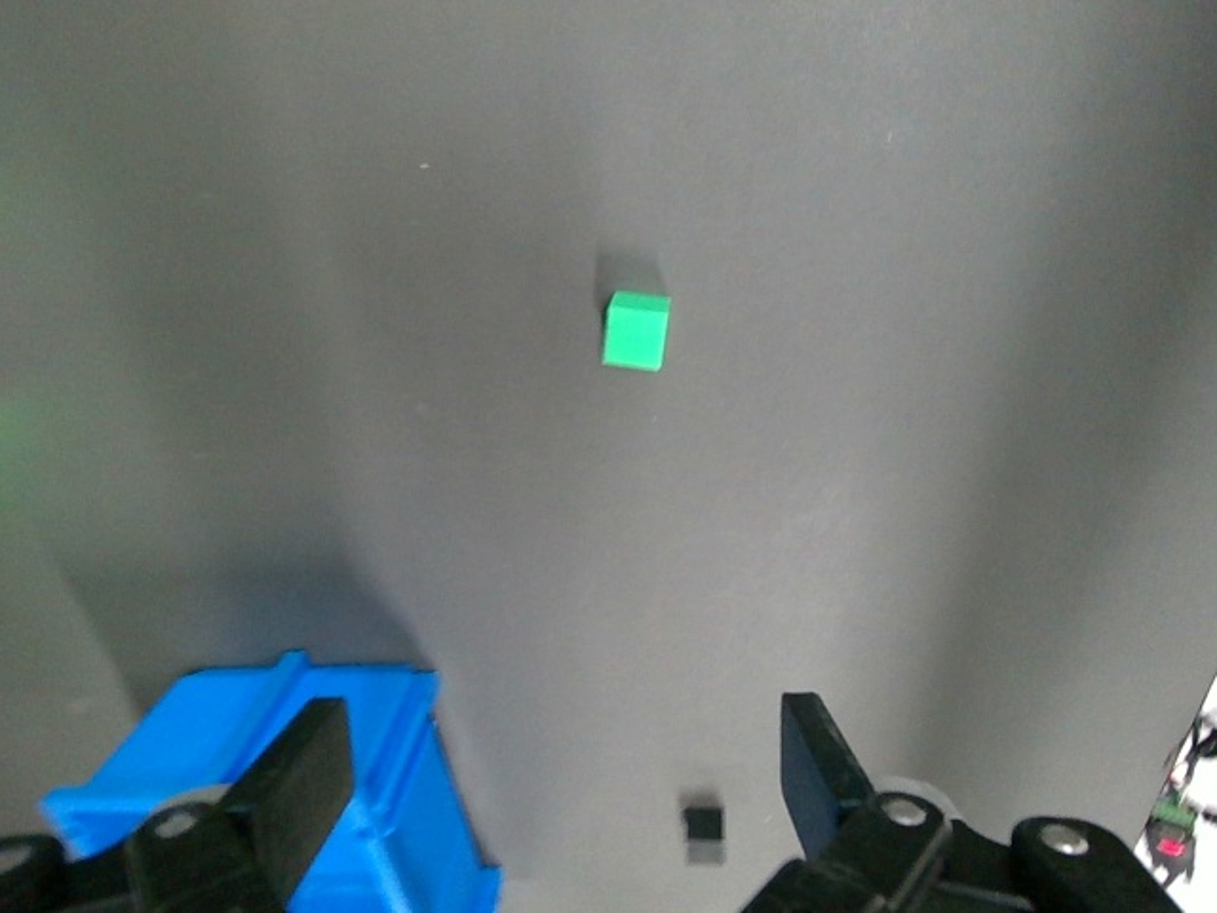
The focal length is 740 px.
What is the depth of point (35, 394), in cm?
54.2
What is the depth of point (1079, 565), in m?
0.515
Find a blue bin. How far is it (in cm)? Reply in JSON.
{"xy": [400, 854], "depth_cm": 56.9}
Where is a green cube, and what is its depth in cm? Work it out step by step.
Location: (636, 324)
Edges: (630, 368), (640, 293)
Apparent span = √((640 − 630)² + (368 − 293)²) = 76 px
Physical span ≈ 4.7 cm
Depth = focal length × physical span / apparent span = 740 × 4.7 / 76 = 45.8 cm
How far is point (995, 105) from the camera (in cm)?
38.8
